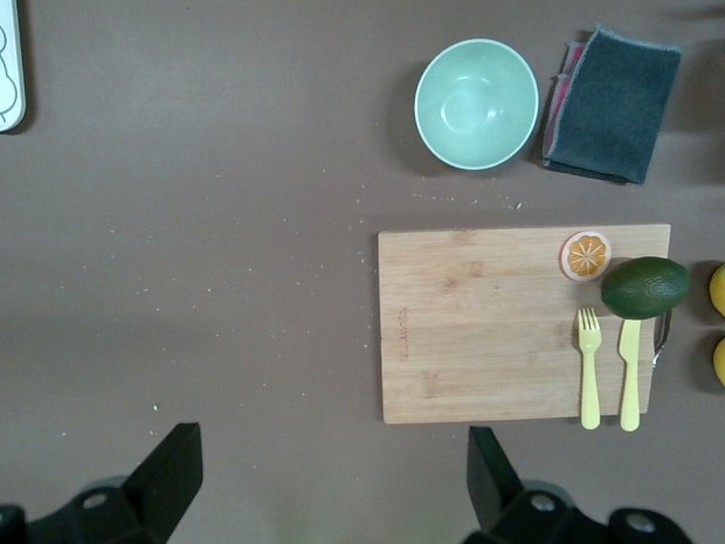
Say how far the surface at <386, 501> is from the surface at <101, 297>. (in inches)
17.5 inches
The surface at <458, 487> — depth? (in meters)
0.595 meters
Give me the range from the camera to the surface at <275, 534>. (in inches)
24.3 inches
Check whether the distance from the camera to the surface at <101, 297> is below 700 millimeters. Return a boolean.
True
